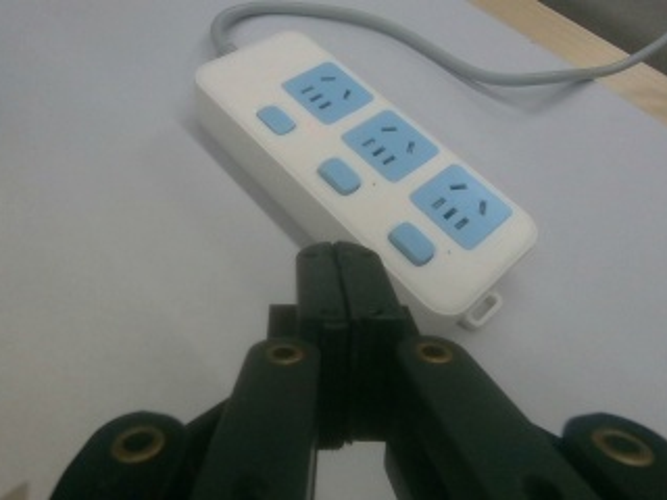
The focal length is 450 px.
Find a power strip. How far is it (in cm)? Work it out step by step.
Pixel: (369, 182)
Endpoints: (216, 61), (492, 283)
Size in pixels = sqrt((492 - 216)^2 + (283 - 61)^2) = 354 px
Physical size: about 16.4 cm
Depth = focal length * physical size / size in pixels = 450 * 16.4 / 354 = 20.8 cm
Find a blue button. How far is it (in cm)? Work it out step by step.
Pixel: (409, 238)
Endpoints: (396, 226), (428, 258)
Size in pixels = sqrt((428 - 396)^2 + (258 - 226)^2) = 45 px
Physical size: about 1.8 cm
Depth = focal length * physical size / size in pixels = 450 * 1.8 / 45 = 18.0 cm
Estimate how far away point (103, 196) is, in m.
0.21
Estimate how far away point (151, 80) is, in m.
0.25
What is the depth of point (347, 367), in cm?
8.2
